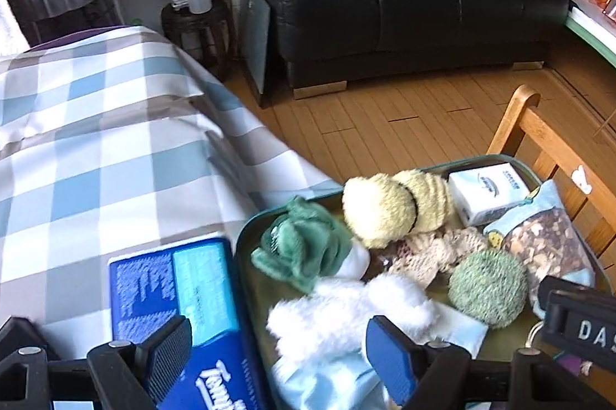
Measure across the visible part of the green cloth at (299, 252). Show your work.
True size ~ 6.4 cm
Endpoints: (279, 281), (329, 212)
Size in the image = sqrt((329 - 279)**2 + (281 - 212)**2) = 85 px
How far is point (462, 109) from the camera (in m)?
1.039
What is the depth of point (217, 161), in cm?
43.6
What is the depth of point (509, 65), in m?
1.145
